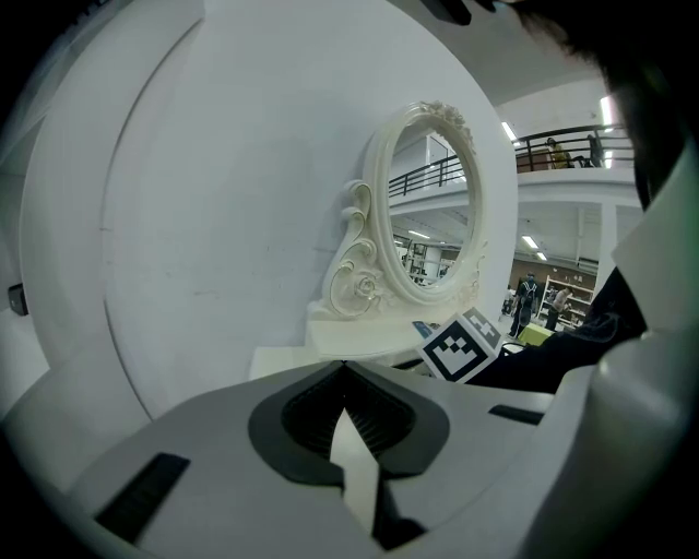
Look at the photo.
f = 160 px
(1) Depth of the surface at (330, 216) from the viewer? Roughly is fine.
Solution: 38 cm
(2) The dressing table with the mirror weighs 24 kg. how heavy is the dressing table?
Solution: The dressing table weighs 24 kg.
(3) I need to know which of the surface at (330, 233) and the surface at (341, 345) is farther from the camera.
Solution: the surface at (330, 233)
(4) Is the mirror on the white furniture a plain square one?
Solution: No, the mirror is oval with an ornate carved frame.
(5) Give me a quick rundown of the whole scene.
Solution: A grey gripper with a black centre piece is in the foreground, facing an ornate white dressing table with a mirror against a white wall. A block with black-and-white marker patterns sits near the table. On the right, a large indoor space opens up with people, shelves and an upper level behind a dark railing.
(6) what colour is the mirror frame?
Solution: Creamy white
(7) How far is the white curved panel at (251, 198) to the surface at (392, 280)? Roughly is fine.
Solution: 39 cm
